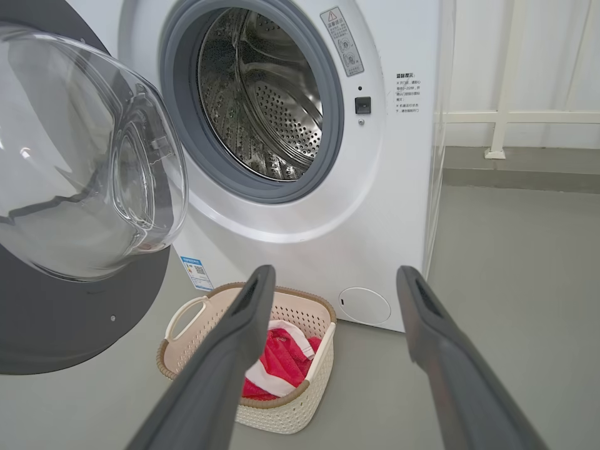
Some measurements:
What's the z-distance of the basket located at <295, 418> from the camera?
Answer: 47.0cm
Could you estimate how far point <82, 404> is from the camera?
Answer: 65.1cm
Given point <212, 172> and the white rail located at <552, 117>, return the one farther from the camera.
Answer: the white rail located at <552, 117>
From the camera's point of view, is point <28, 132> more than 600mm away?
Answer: no
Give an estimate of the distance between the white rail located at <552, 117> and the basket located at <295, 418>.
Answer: 131.0cm
